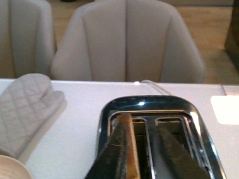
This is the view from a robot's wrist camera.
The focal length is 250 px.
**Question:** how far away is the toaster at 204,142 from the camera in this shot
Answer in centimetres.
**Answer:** approximately 33.8 centimetres

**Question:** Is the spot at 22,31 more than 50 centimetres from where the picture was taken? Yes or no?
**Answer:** yes

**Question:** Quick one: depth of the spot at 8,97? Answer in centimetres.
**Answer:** approximately 65.1 centimetres

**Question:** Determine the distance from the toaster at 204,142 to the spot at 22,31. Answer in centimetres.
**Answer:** approximately 79.2 centimetres

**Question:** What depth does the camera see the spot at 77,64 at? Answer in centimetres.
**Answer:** approximately 83.5 centimetres

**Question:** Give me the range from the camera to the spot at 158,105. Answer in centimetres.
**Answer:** approximately 39.0 centimetres

